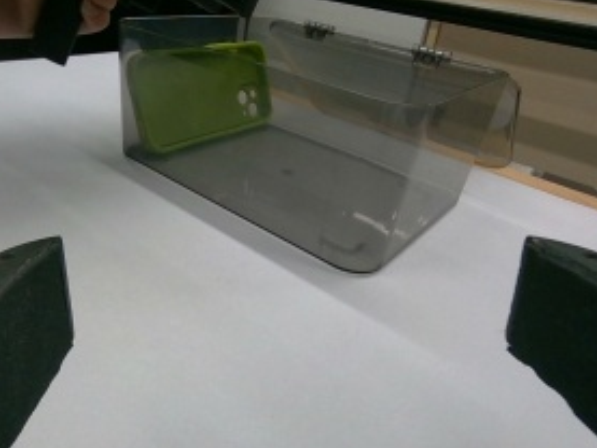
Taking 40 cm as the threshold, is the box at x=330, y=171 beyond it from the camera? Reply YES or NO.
NO
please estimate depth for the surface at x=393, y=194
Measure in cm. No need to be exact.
24 cm
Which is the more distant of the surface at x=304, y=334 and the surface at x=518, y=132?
the surface at x=518, y=132
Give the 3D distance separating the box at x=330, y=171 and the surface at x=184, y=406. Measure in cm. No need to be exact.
14 cm
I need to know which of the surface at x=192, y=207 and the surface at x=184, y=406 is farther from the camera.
the surface at x=192, y=207
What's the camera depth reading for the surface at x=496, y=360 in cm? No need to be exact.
23 cm
